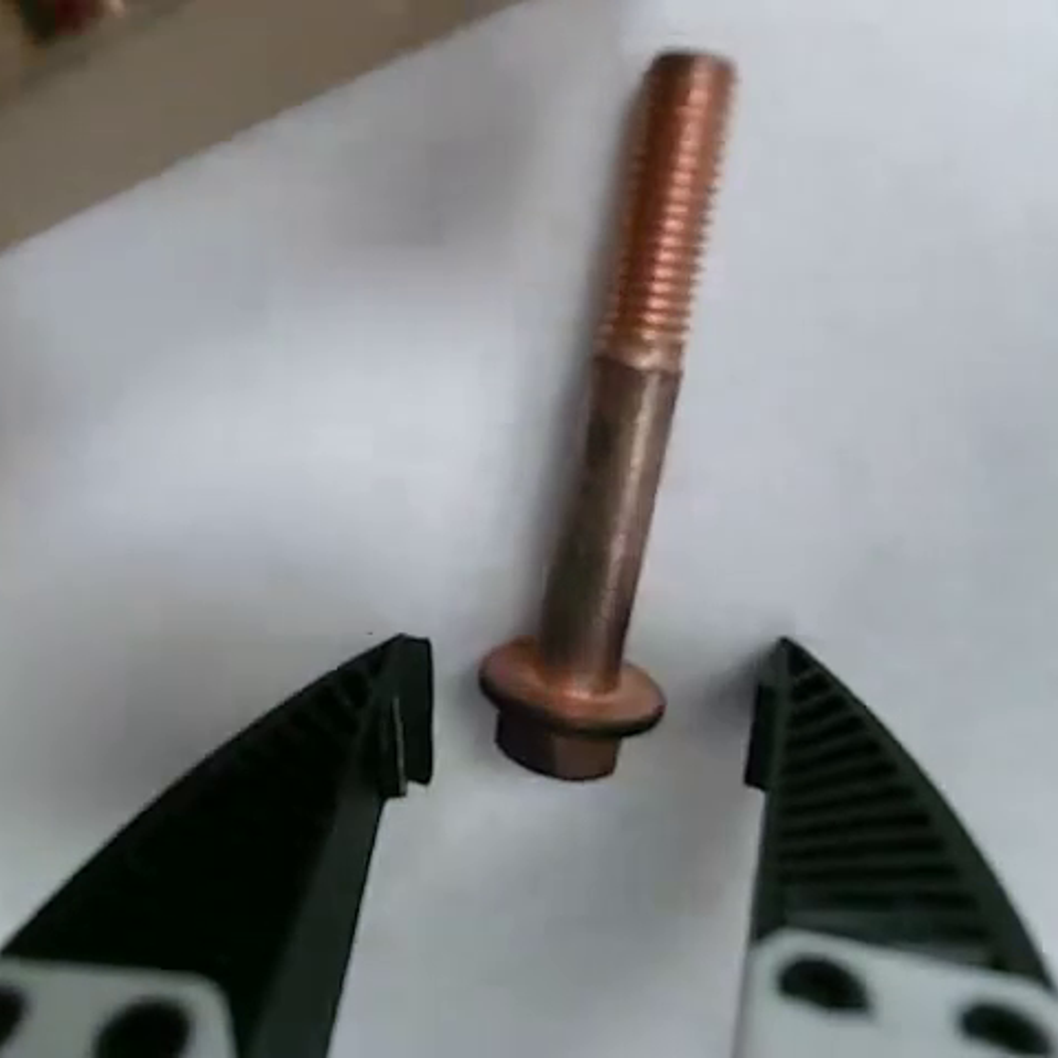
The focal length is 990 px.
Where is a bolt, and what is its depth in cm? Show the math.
Pixel: (638, 422)
Opposite edges: (562, 779), (637, 96)
Span in pixels = √((637 - 562)² + (779 - 96)²) = 687 px
Real span ≈ 8.5 cm
Depth = focal length × real span / span in pixels = 990 × 8.5 / 687 = 12.2 cm
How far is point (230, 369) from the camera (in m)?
0.126
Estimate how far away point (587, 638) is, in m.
0.128
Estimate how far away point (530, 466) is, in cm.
13.0
